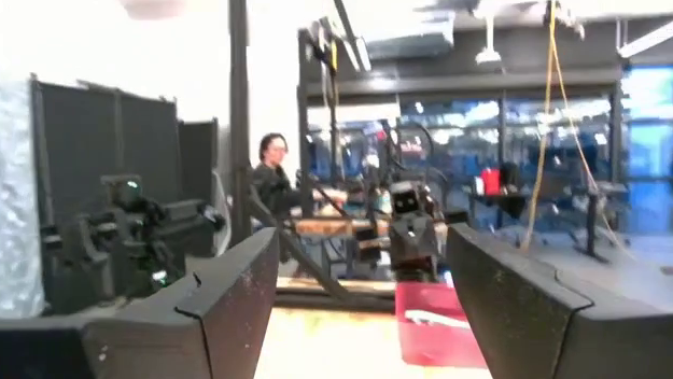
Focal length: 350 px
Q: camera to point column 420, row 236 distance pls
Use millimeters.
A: 509 millimeters or so.
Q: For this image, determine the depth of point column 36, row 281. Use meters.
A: Estimated at 2.300 meters.
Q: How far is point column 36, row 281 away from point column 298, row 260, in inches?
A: Straight line: 98.6 inches.
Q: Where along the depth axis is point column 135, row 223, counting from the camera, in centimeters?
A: Depth: 78.9 centimeters.
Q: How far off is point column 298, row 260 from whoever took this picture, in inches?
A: Looks like 29.0 inches.
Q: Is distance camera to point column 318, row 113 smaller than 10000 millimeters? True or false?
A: True
